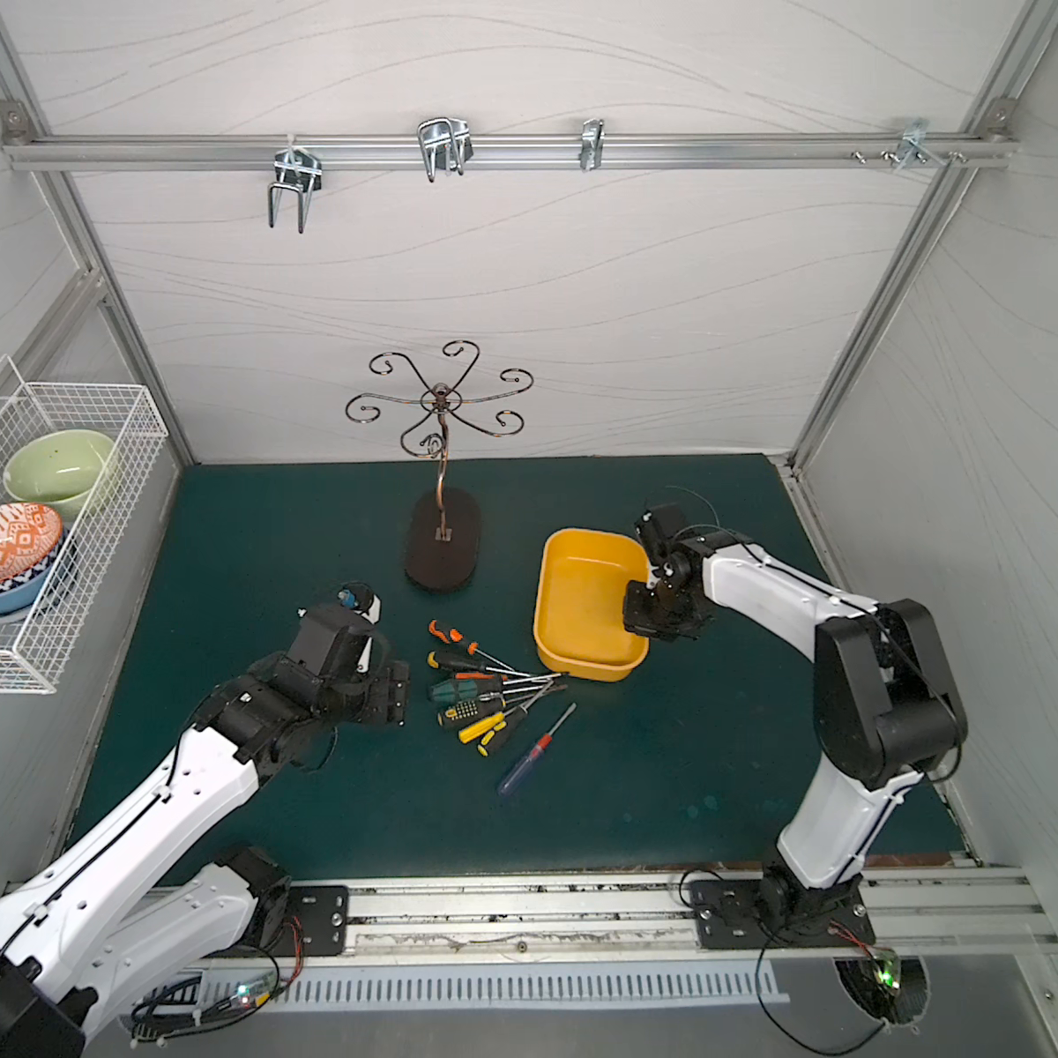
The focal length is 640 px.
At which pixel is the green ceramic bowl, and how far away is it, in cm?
(61, 468), 75.0 cm
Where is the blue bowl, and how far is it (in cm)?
(17, 594), 58.3 cm
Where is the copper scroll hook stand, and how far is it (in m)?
(427, 436), 0.798 m
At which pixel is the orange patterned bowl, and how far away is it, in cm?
(11, 539), 65.7 cm
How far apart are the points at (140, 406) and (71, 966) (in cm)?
56.4
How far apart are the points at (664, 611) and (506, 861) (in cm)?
36.6
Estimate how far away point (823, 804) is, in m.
0.589
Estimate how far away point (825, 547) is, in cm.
115.3
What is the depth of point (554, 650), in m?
0.916
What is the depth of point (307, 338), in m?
1.051
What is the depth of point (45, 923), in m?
0.412
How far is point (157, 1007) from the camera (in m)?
0.702
